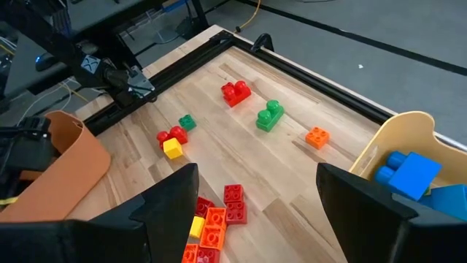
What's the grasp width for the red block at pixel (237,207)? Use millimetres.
That'd be about 33 mm.
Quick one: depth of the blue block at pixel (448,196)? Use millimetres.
Estimated at 295 mm.
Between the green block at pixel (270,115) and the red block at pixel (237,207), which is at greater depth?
The more distant is the green block.
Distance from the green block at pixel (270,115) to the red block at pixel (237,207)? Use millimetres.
Approximately 200 mm.
